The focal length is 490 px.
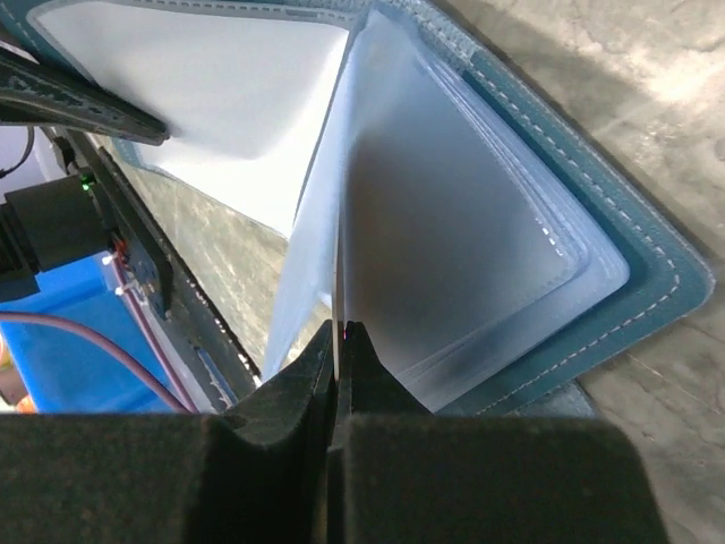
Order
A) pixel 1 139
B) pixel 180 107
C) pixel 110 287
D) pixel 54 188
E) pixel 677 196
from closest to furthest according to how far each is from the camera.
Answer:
pixel 677 196, pixel 180 107, pixel 54 188, pixel 110 287, pixel 1 139

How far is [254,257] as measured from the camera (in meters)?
0.223

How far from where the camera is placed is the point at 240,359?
29.6 centimetres

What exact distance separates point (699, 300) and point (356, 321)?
3.36 inches

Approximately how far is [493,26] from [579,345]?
0.065 meters

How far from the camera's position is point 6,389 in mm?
2597

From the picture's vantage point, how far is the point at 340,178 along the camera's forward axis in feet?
0.424

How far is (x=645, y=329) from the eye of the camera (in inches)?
3.55

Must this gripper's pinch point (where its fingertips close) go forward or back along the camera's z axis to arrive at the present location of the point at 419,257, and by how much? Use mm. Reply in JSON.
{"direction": "back", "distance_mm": 25}

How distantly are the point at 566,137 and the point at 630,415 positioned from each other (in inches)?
2.32

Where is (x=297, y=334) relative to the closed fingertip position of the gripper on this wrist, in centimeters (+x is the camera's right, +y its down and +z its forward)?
(-2.3, 0.9, 6.6)

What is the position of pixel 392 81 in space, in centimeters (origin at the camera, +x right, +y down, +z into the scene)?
(0.6, -4.1, 10.5)

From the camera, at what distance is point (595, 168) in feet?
0.278

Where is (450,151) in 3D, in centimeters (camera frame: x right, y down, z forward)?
(1.9, -2.5, 10.3)

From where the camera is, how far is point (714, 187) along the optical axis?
7.4 centimetres

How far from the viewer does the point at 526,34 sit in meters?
0.087

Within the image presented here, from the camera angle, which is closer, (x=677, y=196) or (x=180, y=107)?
(x=677, y=196)

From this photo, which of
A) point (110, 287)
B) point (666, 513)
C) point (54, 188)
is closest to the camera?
point (666, 513)

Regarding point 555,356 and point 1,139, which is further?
point 1,139

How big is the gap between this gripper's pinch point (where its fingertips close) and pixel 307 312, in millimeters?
46

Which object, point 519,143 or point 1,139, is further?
point 1,139

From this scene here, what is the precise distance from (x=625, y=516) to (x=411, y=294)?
0.104 metres

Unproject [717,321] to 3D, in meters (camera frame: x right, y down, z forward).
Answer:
(0.059, 0.008, 0.081)

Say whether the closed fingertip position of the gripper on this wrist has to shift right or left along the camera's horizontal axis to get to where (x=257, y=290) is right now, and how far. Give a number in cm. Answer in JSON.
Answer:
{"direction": "left", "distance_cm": 4.4}

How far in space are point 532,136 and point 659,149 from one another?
2.1 cm

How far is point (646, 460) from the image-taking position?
0.338ft

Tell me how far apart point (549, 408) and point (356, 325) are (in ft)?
0.176
